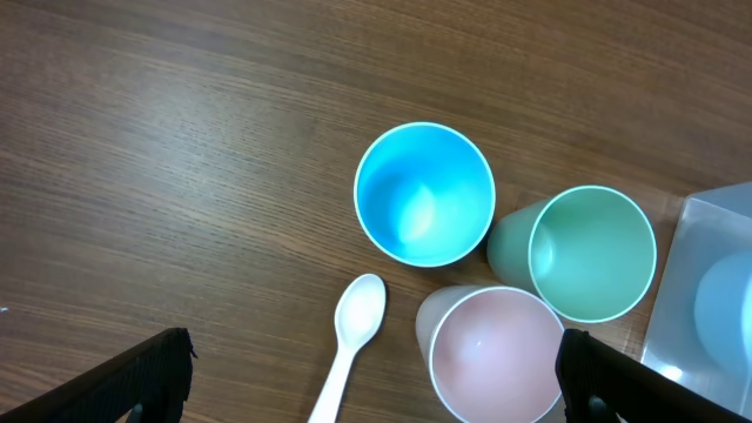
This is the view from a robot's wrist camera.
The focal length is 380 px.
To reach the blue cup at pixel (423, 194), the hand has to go right.
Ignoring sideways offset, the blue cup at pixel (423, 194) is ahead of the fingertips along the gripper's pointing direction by 19.1 centimetres.
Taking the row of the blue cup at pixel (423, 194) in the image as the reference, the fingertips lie below it.
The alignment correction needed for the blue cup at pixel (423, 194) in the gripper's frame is 3.5 centimetres right and 4.1 centimetres down.
